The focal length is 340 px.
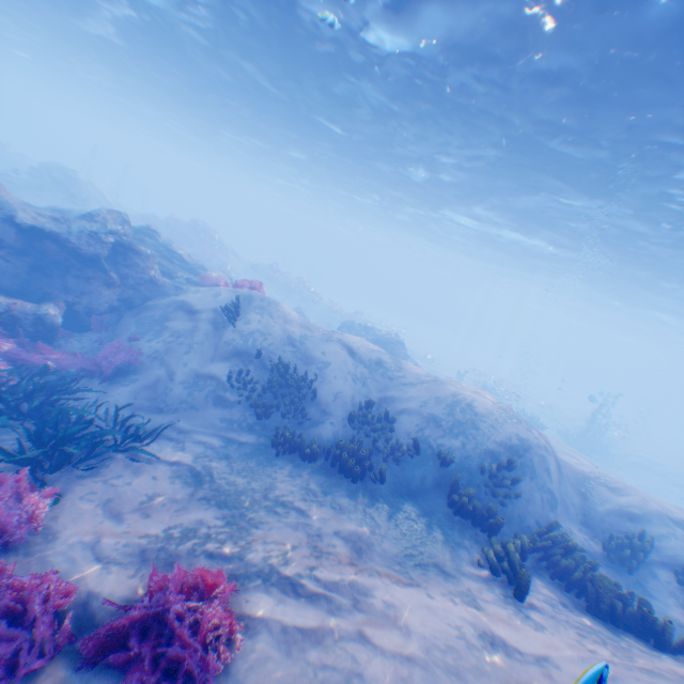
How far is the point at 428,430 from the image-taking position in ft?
31.8

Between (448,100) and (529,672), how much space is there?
53.3 feet

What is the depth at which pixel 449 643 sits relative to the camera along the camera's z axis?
14.7 ft

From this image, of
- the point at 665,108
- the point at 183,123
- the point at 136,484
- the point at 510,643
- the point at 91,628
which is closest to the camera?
the point at 91,628

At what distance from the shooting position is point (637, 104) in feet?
32.2

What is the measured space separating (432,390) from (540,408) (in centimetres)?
2986

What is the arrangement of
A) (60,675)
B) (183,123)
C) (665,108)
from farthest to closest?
(183,123) > (665,108) > (60,675)

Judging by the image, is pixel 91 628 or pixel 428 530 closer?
pixel 91 628

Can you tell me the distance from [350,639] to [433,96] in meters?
16.4

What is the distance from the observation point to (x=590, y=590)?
630 cm

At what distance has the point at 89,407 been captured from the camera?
8.66 meters

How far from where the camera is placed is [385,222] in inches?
1772

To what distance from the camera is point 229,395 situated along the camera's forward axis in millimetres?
10266

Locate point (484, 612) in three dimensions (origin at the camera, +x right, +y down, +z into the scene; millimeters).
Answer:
(2198, 4174, 5270)

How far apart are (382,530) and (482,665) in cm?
264

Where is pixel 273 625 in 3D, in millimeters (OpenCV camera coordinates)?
(-842, 3465, 4176)

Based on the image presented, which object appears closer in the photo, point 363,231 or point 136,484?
point 136,484

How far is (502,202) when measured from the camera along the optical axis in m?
21.4

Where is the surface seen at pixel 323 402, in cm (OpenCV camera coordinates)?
(-58, 188, 1065)

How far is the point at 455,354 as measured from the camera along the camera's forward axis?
1890 inches

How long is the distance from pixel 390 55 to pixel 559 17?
219 inches

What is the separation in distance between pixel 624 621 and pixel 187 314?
1309 centimetres

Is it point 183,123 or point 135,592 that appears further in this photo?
point 183,123
